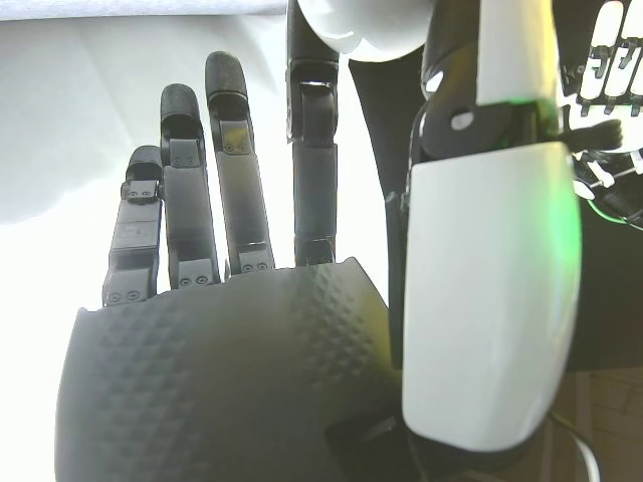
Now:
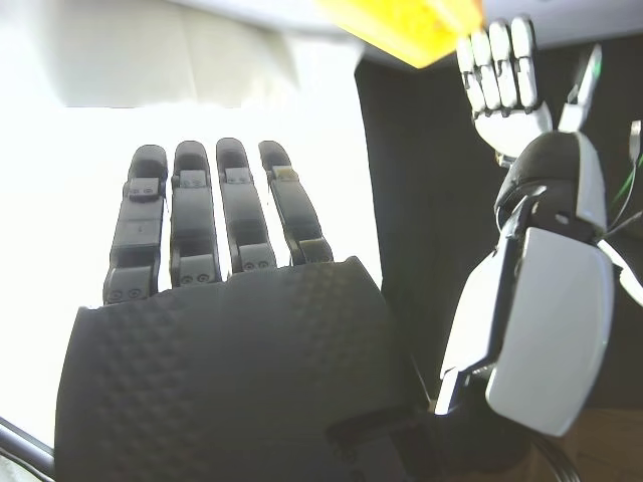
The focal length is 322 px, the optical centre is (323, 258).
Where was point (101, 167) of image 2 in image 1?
[28, 303]
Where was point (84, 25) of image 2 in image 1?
out of view
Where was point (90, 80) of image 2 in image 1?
out of view
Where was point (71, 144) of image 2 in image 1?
out of view
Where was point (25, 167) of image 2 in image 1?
out of view
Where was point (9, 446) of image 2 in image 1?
out of view
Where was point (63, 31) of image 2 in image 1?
out of view
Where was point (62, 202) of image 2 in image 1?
out of view
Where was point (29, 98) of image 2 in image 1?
out of view
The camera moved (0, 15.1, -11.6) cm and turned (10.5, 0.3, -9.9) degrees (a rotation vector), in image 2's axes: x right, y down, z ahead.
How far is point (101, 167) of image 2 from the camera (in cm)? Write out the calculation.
Same point in image 1: (28, 303)
Lens distortion: too large to triangulate
Estimated depth ~ 37.1 cm
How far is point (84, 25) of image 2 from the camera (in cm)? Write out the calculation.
Same point in image 1: out of view, so can't triangulate
Estimated depth ~ 33.6 cm
